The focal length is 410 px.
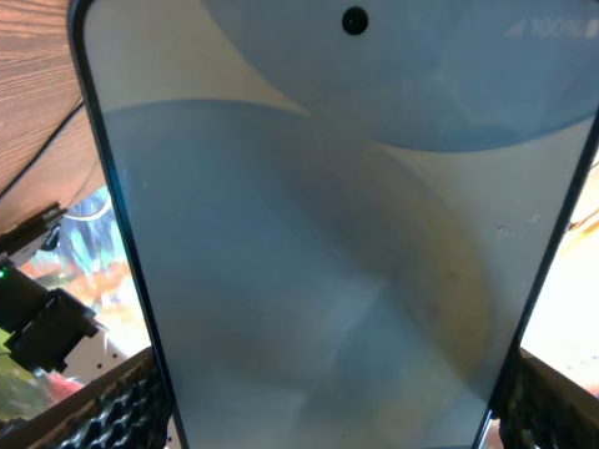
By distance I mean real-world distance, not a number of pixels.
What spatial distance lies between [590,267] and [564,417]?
122.2 cm

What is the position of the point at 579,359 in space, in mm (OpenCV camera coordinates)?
(850, 411, 1175)

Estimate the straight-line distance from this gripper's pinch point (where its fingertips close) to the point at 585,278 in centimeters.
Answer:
123.9

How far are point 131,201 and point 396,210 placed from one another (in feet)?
0.144

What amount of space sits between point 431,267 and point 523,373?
0.033 m

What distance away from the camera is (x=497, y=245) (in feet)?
0.224

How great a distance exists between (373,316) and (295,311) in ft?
0.050

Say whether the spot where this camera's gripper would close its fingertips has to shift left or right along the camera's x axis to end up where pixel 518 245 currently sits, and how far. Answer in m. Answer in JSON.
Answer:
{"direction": "right", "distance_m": 0.033}

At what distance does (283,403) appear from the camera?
0.301 ft

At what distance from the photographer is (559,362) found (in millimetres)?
1188

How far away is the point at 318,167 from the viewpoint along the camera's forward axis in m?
0.064

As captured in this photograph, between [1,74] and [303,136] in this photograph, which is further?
[1,74]

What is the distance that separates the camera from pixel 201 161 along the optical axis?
0.065m

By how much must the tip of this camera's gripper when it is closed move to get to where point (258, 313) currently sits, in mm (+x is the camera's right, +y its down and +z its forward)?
(-12, -17, -16)

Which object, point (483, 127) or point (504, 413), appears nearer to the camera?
point (483, 127)

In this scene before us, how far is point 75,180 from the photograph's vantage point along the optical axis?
611 mm

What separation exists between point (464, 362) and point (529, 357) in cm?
1.4

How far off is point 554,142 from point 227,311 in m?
0.063

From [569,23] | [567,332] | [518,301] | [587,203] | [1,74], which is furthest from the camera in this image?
[567,332]

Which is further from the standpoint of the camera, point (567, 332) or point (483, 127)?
point (567, 332)

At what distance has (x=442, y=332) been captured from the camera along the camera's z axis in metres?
0.078

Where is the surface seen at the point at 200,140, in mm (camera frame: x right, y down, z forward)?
(-15, -13, 64)

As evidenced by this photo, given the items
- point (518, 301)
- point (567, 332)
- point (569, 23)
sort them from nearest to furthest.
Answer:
point (569, 23)
point (518, 301)
point (567, 332)

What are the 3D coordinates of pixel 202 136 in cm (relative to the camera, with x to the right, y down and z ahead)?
(-1.5, -1.4, 6.3)

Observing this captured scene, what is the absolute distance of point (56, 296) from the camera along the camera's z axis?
0.493m

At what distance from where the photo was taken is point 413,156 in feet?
0.204

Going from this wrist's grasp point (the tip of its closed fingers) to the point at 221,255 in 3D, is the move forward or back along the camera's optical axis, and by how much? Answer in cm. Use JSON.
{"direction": "back", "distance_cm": 2.2}
